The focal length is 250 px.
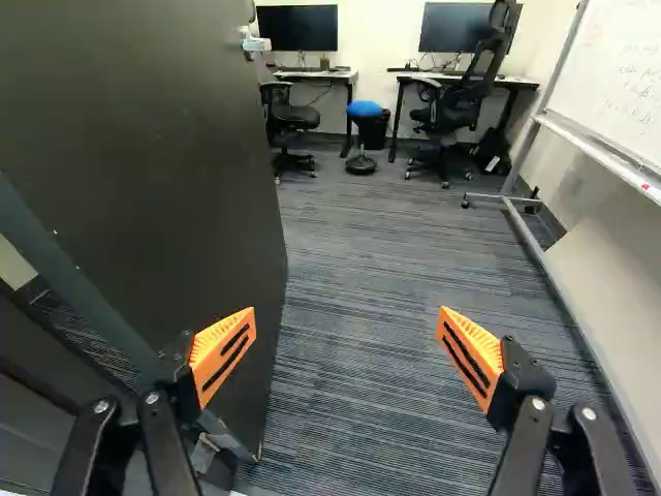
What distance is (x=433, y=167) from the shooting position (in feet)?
8.483

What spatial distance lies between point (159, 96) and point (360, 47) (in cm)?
305.4

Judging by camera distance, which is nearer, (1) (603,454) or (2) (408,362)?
(1) (603,454)

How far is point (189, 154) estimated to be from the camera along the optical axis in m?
0.411

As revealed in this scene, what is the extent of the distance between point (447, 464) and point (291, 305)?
0.865 m

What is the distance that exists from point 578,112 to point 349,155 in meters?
2.066

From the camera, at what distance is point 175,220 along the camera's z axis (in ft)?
1.223

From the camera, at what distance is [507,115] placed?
254.9 centimetres

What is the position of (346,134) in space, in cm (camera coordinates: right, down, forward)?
(8.1, -152.5, 301.2)

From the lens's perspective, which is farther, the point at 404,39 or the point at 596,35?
the point at 404,39

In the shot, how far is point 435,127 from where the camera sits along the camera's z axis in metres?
2.050

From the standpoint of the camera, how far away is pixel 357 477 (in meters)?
0.757

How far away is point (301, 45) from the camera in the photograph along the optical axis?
2.541 m

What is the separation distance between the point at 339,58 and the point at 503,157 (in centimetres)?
204.3

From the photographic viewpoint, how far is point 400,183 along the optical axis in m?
2.323

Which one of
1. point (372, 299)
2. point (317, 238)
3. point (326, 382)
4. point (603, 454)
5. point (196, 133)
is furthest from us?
point (317, 238)

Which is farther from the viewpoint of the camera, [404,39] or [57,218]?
[404,39]

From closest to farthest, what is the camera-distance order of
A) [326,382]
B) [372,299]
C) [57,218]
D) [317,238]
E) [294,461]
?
[57,218] → [294,461] → [326,382] → [372,299] → [317,238]

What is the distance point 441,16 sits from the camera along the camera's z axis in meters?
2.144

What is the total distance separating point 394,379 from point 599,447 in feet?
3.253

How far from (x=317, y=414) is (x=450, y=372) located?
1.814 feet

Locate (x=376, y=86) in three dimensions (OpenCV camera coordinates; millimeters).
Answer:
(416, -1966, 2780)

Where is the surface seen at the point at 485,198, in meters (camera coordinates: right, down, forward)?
(1.196, -0.492, 2.002)
